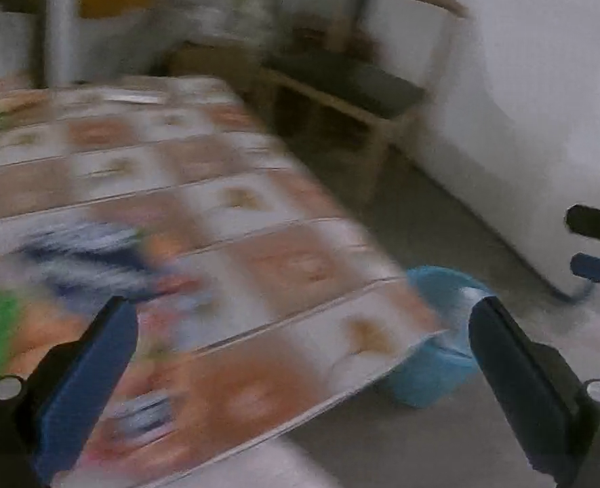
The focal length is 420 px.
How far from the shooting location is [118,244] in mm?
332

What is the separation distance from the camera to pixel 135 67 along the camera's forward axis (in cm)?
127.9

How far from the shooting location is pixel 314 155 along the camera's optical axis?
152.0cm

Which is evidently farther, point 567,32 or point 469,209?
point 469,209

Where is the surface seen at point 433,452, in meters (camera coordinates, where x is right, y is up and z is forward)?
(0.261, -0.422, 0.730)

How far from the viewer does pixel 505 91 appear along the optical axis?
122.9cm

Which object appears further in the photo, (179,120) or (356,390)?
(179,120)

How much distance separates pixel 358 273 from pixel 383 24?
1.631 m

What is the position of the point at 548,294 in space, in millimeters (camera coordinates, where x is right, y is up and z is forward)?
(803, -186, 1184)

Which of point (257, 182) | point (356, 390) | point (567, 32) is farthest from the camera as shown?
point (567, 32)

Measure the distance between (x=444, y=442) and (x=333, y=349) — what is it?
0.621 m

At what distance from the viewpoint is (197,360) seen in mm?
270

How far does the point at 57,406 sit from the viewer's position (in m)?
0.070

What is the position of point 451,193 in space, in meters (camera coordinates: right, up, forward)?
(0.577, 0.181, 1.514)

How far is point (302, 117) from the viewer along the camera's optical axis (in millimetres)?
1535

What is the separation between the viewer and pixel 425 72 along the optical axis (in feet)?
4.962

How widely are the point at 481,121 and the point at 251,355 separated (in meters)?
1.346

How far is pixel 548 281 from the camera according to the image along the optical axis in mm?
1223

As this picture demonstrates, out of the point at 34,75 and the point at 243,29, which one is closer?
the point at 34,75

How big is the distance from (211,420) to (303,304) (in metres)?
0.124

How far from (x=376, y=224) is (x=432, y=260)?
0.675 ft

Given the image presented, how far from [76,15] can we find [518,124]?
1.763 meters

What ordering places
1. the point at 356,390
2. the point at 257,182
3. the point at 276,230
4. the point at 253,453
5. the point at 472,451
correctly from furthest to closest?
the point at 472,451
the point at 257,182
the point at 276,230
the point at 356,390
the point at 253,453
